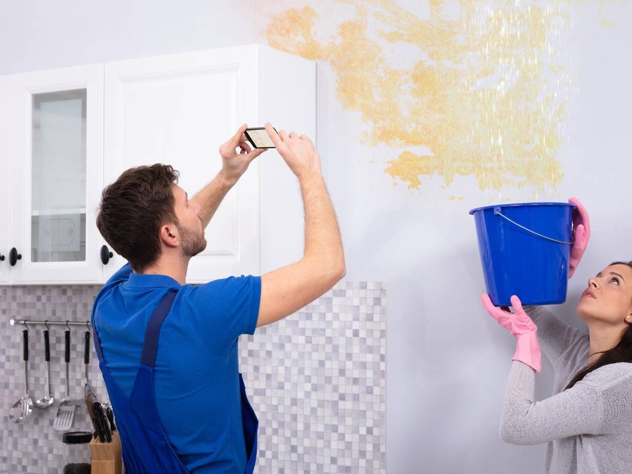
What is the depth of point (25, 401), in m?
2.797
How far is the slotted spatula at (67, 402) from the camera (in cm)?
271.7
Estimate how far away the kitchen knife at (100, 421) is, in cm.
244.1
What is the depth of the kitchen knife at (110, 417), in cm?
252.0
